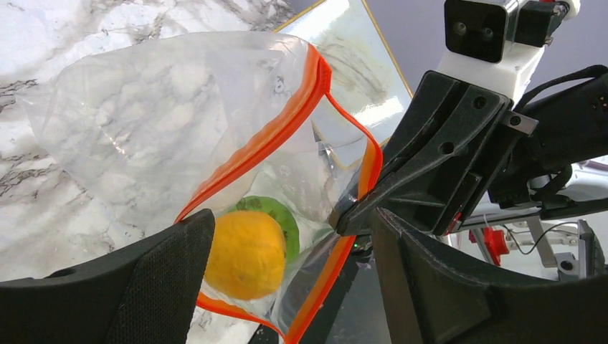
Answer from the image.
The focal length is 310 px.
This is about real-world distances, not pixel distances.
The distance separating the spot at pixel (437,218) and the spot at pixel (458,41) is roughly 11.9 cm.
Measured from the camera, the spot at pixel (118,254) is 9.0 cm away.
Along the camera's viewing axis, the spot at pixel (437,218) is 21.1 cm out.
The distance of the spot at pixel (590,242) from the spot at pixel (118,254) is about 79.8 cm.
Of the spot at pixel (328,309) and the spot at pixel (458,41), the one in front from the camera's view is the spot at pixel (458,41).
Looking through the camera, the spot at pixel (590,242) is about 59.8 cm away.
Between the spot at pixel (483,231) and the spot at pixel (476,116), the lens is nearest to the spot at pixel (476,116).
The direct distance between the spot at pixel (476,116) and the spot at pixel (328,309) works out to 44.3 cm.
